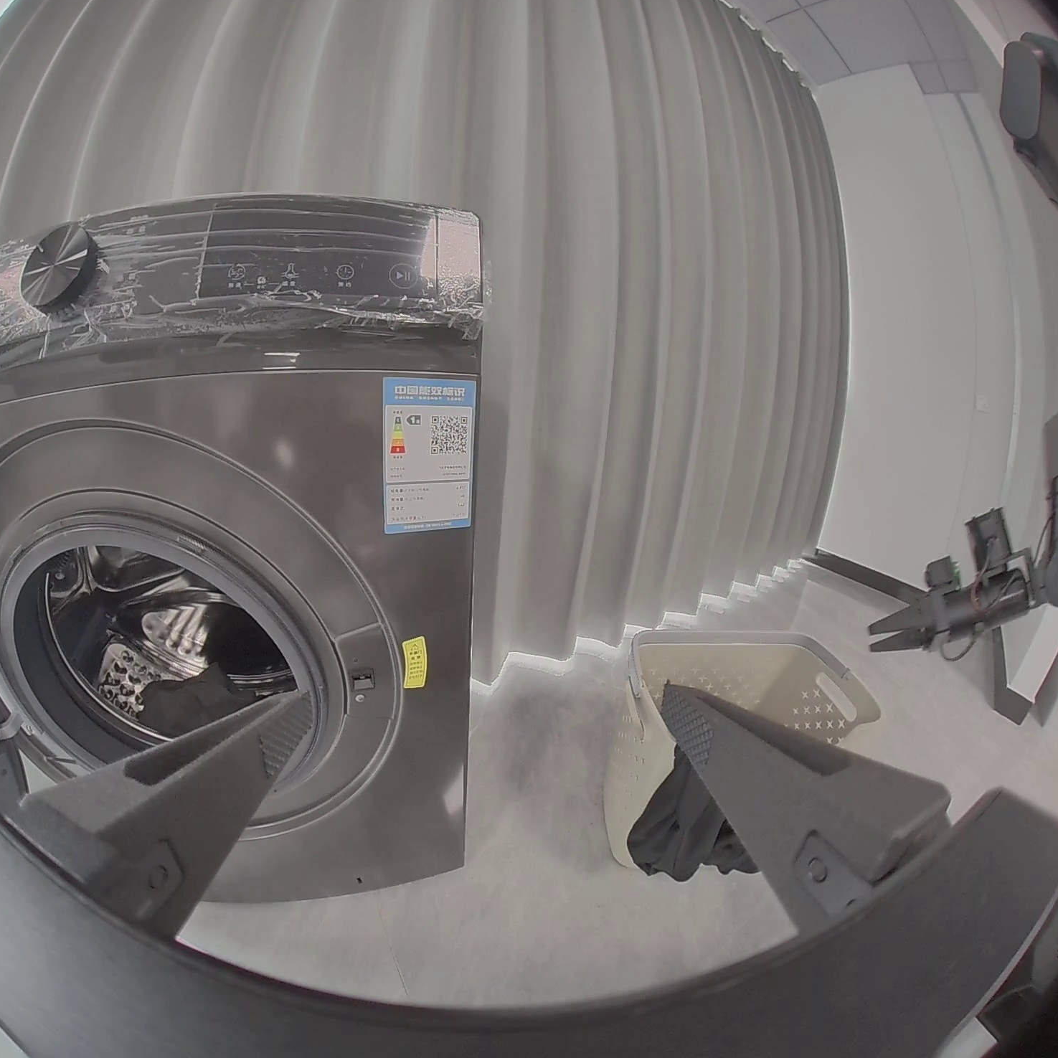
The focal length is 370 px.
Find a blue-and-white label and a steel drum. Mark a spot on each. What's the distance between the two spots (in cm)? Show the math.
Blue-and-white label: at (427, 453), depth ≈ 26.1 cm
Steel drum: at (148, 629), depth ≈ 47.2 cm
Difference in the image plane ≈ 56.2 cm
Depth difference = 47.2 − 26.1 = 21.1 cm
Total distance = √(difference in the image plane² + depth difference²) = √(56.2² + 21.1²) = 60.0 cm
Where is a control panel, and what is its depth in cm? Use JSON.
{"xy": [264, 281], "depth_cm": 18.7}
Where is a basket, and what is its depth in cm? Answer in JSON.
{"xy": [739, 645], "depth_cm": 55.3}
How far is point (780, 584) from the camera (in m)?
1.456
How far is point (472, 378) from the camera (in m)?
0.258
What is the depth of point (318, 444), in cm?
23.3
